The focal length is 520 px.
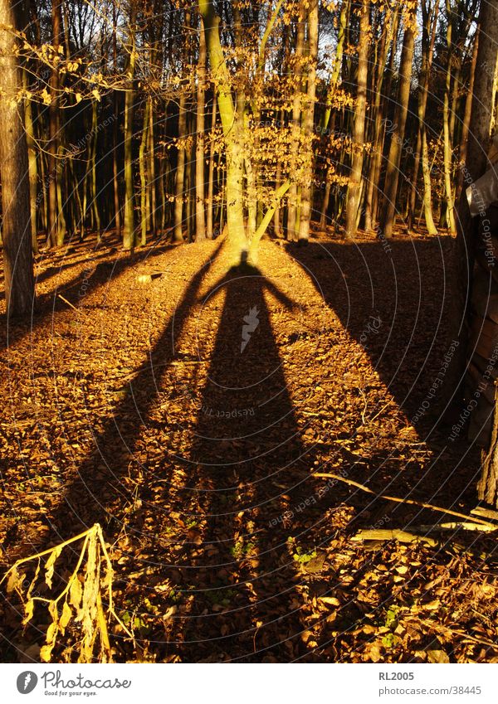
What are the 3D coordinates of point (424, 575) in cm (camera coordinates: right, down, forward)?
(170, 216, 500)

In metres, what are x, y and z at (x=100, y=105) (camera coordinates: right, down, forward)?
(-10.99, -18.19, 38.12)

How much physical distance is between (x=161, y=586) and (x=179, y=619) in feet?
1.82

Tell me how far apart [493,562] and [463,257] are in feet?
13.7

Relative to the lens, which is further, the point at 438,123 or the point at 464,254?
the point at 438,123

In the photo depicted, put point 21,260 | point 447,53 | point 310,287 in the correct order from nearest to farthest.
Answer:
point 21,260 < point 310,287 < point 447,53

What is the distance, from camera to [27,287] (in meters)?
13.5

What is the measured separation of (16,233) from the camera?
508 inches

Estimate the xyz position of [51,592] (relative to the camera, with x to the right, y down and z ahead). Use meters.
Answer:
(-2.09, 2.55, 5.48)

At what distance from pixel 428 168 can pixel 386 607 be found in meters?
28.1

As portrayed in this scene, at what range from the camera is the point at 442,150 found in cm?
3228

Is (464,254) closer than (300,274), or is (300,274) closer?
(464,254)

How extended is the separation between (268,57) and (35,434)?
57.8 ft

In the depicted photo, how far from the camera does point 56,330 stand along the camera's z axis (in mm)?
13070

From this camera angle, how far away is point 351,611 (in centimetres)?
478

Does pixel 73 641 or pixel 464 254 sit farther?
pixel 464 254

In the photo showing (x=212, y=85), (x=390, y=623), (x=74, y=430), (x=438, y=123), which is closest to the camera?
(x=390, y=623)

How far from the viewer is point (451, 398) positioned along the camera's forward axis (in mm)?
7867

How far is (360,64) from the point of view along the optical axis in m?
21.5

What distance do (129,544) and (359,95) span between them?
66.1 ft

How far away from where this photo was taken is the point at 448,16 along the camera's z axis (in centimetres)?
2683

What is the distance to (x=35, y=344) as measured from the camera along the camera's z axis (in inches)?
471

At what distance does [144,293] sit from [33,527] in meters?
12.3
